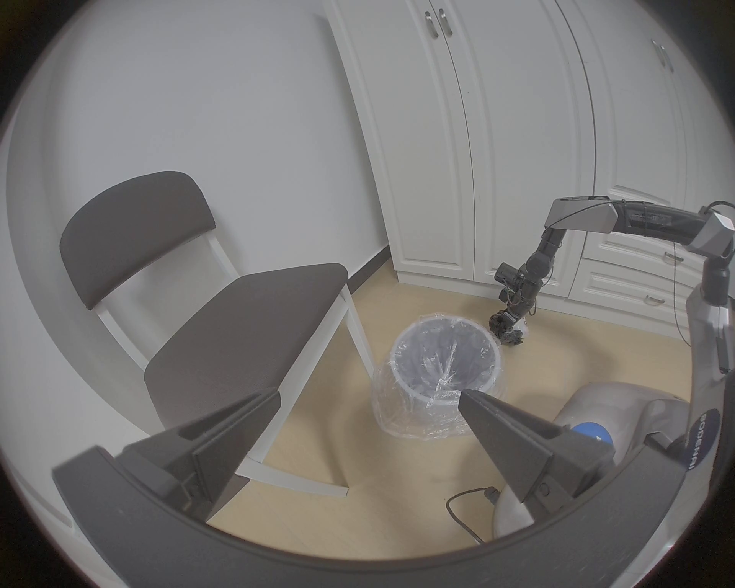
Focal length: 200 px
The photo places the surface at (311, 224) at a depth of 82.2 cm.
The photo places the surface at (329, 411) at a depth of 57.1 cm.
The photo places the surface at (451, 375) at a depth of 47.1 cm.
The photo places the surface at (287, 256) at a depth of 75.8 cm.
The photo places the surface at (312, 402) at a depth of 61.1 cm.
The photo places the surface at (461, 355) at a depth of 46.2 cm.
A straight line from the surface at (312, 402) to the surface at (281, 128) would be 102.7 cm long.
